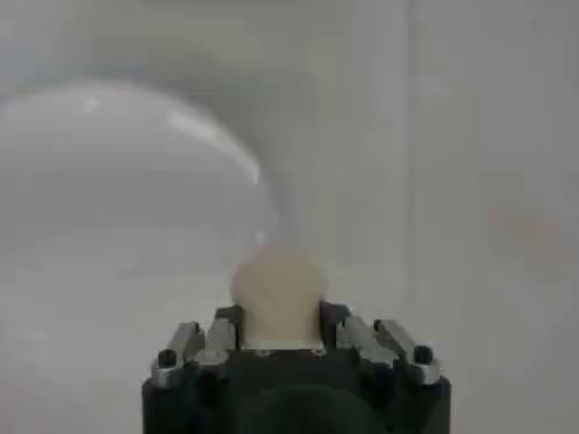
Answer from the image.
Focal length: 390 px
**Tell which is farther away: the surface at (405, 308) or the surface at (269, 236).
A. the surface at (269, 236) B. the surface at (405, 308)**
B

**Tell which is farther away: the surface at (243, 124) or the surface at (59, 274).
A. the surface at (59, 274) B. the surface at (243, 124)**
B

**Tell which is farther away: the surface at (524, 34) or the surface at (97, 208).
A. the surface at (97, 208) B. the surface at (524, 34)**
B

**Distance of the surface at (524, 34) relative to the surface at (97, 208)?
A. 16.8in B. 7.9in C. 11.5in D. 24.7in**
D

